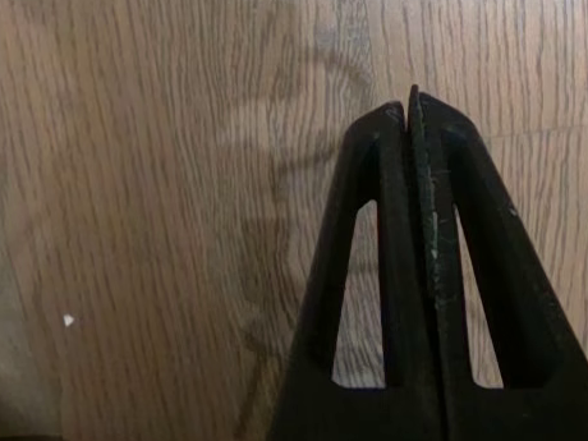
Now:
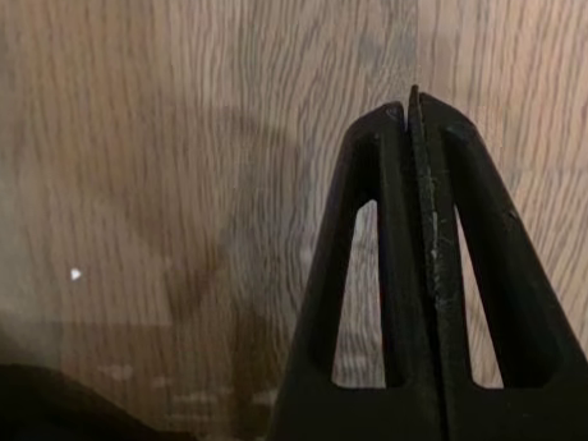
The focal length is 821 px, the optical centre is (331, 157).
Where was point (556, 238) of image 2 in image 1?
[539, 206]
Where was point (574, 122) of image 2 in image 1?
[531, 80]
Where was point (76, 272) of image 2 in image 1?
[68, 318]
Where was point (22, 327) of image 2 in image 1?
[19, 389]
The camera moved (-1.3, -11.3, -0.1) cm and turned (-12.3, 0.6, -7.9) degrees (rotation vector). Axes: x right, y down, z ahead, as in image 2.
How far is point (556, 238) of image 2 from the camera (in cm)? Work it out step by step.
Match in image 1: (539, 206)
Lens distortion: small
With the camera's turn undone = (539, 206) rotated by (12.3, -0.6, 7.9) degrees = (535, 57)
Shift in y = 57 - 238 = -181 px
Pixels from centre = 57 - 157 = -100 px
Depth = (focal length * move down - pixels from centre * move ahead) / shift = (821 * (-11.3) - (-100) * (-0.1)) / (-181) = (-9277.3 - 10) / (-181) = -9287.3 / (-181) = 51.3 cm
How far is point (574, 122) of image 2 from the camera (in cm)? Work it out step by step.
Match in image 1: (531, 80)
Lens distortion: small
With the camera's turn undone = (531, 80) rotated by (12.3, -0.6, 7.9) degrees = (551, -74)
Shift in y = -74 - 122 = -196 px
Pixels from centre = -74 - 157 = -231 px
Depth = (focal length * move down - pixels from centre * move ahead) / shift = (821 * (-11.3) - (-231) * (-0.1)) / (-196) = (-9277.3 - 23.1) / (-196) = -9300.4 / (-196) = 47.5 cm
